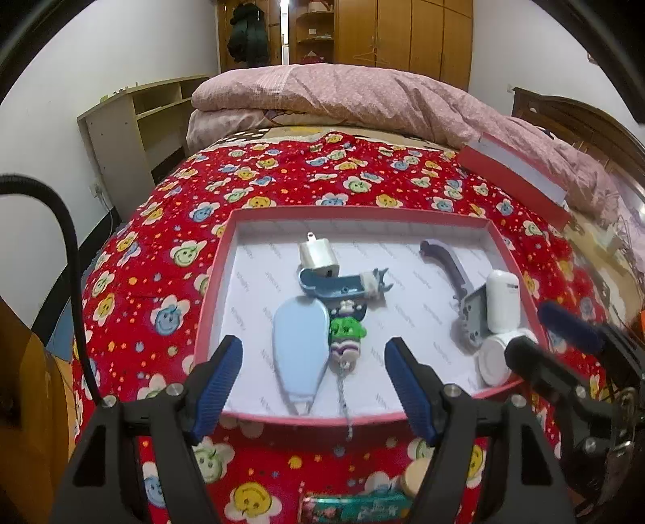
(1) The spot at column 187, row 230 vs the spot at column 217, row 155: is the first one nearer the camera? Answer yes or no.
Solution: yes
(2) The spot at column 125, row 228 vs the spot at column 446, row 109: is the first one nearer the camera? Answer yes or no.
Solution: yes
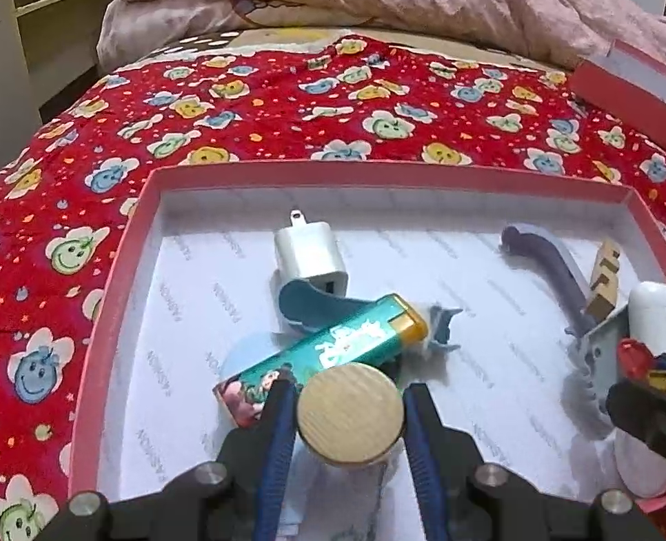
(3) The spot at column 622, row 137 vs the spot at column 176, row 534: is the first one nearer the camera? Answer yes or no.
Solution: no
(4) The spot at column 560, row 396 vs the spot at column 265, row 251: is the first one nearer the camera? Answer yes or no.
Solution: yes
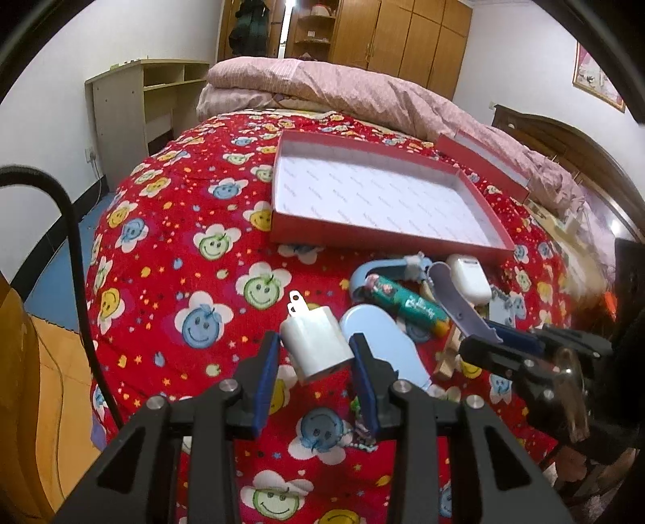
(5) The spot at column 453, row 442 vs the spot at column 156, row 275: is the first one nearer the camera? Answer yes or no.
Solution: yes
(6) The spot at column 311, row 328 vs the spot at column 145, row 163: is the first one nearer the camera? Answer yes or no.
Solution: yes
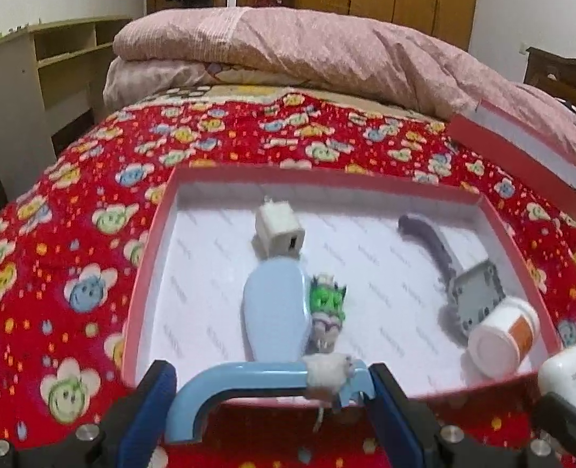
(7) The spot at column 46, row 268 vs the spot at column 401, row 142: is the first one nearer the camera? Answer yes or no.
Solution: yes
(8) The spot at column 291, row 324 vs the spot at column 500, row 283: is the first one nearer the camera? Answer yes or no.
Solution: yes
